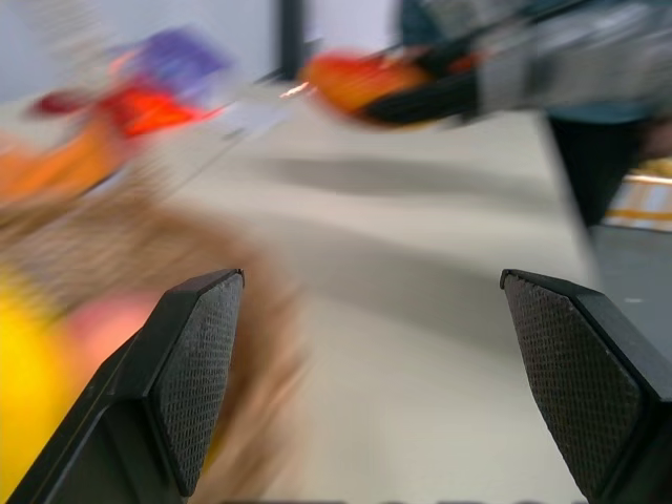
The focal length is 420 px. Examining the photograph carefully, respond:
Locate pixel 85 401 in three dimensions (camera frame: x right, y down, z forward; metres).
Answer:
(-0.035, 0.021, 0.058)

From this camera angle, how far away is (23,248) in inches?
8.28

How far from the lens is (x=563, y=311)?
0.076 m

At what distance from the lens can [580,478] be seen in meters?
0.072

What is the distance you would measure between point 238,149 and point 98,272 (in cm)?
28.5

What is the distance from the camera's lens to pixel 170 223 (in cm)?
22.2

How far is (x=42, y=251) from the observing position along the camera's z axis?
0.216 metres

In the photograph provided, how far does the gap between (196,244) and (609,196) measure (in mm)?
961

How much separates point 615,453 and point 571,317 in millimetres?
22

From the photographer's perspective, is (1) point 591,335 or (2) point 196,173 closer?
(1) point 591,335

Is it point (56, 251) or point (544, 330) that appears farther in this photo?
point (56, 251)

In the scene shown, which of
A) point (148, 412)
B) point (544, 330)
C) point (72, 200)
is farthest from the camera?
point (72, 200)

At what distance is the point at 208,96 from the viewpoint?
600mm

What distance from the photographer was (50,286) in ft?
0.733

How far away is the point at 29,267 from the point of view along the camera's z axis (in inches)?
8.44

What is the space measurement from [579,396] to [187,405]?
6.7 cm

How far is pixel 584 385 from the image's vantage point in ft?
0.229

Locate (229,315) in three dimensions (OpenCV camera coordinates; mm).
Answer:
(-24, 14, 93)

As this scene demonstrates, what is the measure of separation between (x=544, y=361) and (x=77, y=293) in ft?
0.787

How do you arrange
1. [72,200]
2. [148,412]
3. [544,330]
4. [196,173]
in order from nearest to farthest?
[148,412] → [544,330] → [72,200] → [196,173]

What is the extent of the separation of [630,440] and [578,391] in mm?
12

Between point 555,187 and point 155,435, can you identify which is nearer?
point 155,435

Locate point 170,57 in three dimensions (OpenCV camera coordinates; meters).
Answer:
(-0.232, -0.278, 0.575)
